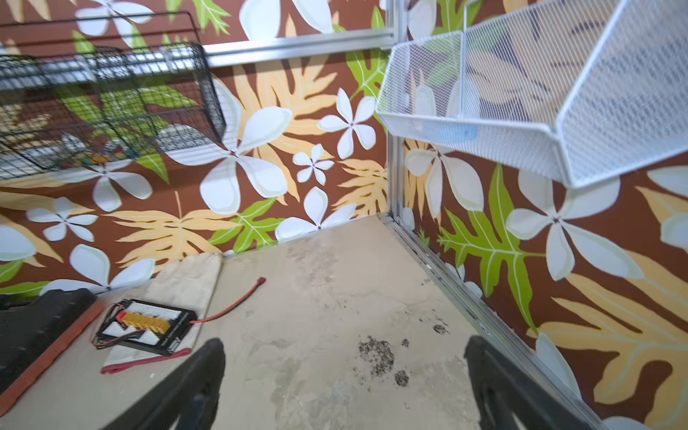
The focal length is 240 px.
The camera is 35.2 centimetres above the table.
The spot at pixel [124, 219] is 13.1 centimetres above the table.
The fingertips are 26.1 centimetres off the table.
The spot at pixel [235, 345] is 0.0 centimetres above the table.
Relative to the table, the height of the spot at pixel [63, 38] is 41.9 centimetres.
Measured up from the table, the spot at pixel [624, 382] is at 3.6 centimetres.
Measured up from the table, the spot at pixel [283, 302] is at 0.0 centimetres.
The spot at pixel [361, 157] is 14.8 centimetres above the table.
